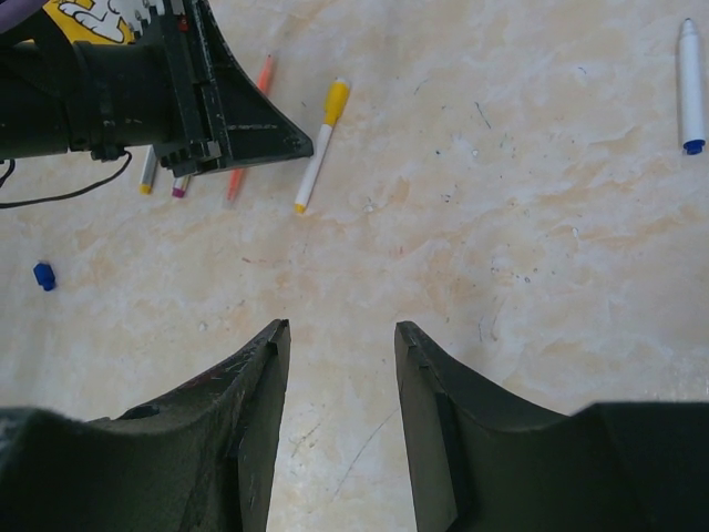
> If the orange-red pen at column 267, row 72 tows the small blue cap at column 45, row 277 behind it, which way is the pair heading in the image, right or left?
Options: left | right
right
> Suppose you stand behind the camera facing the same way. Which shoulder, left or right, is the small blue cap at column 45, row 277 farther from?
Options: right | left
right
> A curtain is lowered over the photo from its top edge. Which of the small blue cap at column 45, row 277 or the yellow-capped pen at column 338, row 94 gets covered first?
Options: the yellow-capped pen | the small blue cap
the yellow-capped pen
